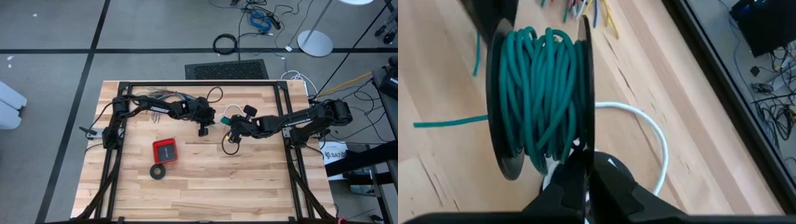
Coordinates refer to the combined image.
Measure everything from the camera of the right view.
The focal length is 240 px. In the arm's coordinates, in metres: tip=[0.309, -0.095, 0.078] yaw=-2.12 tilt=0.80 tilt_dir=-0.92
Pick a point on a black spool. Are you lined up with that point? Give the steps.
Black spool: at (589, 81)
Where the gripper would land if lowered vertically: (538, 182)
Error right in the image ≈ -0.012 m (as if seen from straight overhead; perspective puts the point's pixel right of the landing spot)
Error up in the image ≈ 0.023 m
Image right, in the arm's axes = (cos(yaw), sin(yaw)) = (cos(-2.12), sin(-2.12)) = (-0.522, -0.853)
Image up, in the arm's axes = (-sin(yaw), cos(yaw)) = (0.853, -0.522)
Move = error right × image right + error up × image up = -0.012 × (-0.522, -0.853) + 0.023 × (0.853, -0.522) = (0.026, -0.002) m
Target = tip + move = (0.309, -0.095) + (0.026, -0.002) = (0.335, -0.097) m
Distance to move = √(0.026² + (-0.002)²) = 0.026 m
Lined up (within 0.02 m)? 0.026 ≥ 0.02, so no
